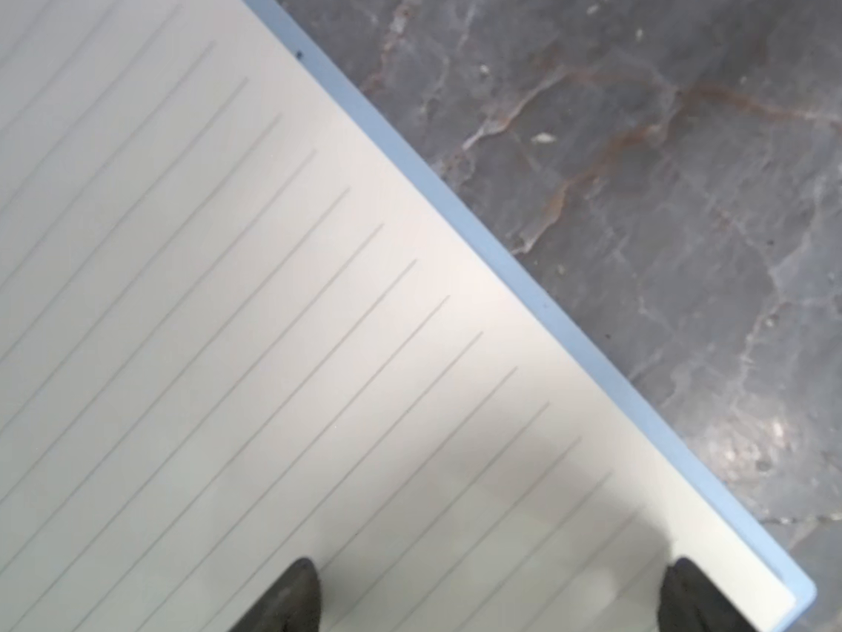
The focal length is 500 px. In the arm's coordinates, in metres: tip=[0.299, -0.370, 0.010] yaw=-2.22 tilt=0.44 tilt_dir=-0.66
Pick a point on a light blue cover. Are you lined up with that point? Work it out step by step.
Light blue cover: pixel (273, 21)
Where the gripper would land: (493, 563)
Error right in the image ≈ -0.043 m
Error up in the image ≈ 0.099 m
Image right, in the arm's axes = (cos(yaw), sin(yaw)) = (cos(-2.22), sin(-2.22)) = (-0.605, -0.797)
Image up, in the arm's axes = (-sin(yaw), cos(yaw)) = (0.797, -0.605)
Move = error right × image right + error up × image up = -0.043 × (-0.605, -0.797) + 0.099 × (0.797, -0.605) = (0.105, -0.026) m
New position = tip + move = (0.299, -0.370) + (0.105, -0.026) = (0.404, -0.396) m
Distance to move = √(0.105² + (-0.026)²) = 0.108 m
Lined up (within 0.02 m)? 0.108 ≥ 0.02, so no
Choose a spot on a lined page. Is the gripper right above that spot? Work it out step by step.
Lined page: pixel (159, 357)
Where the gripper would land: (493, 563)
Error right in the image ≈ -0.066 m
Error up in the image ≈ 0.039 m
Image right, in the arm's axes = (cos(yaw), sin(yaw)) = (cos(-2.22), sin(-2.22)) = (-0.605, -0.797)
Image up, in the arm's axes = (-sin(yaw), cos(yaw)) = (0.797, -0.605)
Move = error right × image right + error up × image up = -0.066 × (-0.605, -0.797) + 0.039 × (0.797, -0.605) = (0.071, 0.029) m
New position = tip + move = (0.299, -0.370) + (0.071, 0.029) = (0.370, -0.341) m
Distance to move = √(0.071² + 0.029²) = 0.077 m
Lined up (within 0.02 m)? 0.077 ≥ 0.02, so no
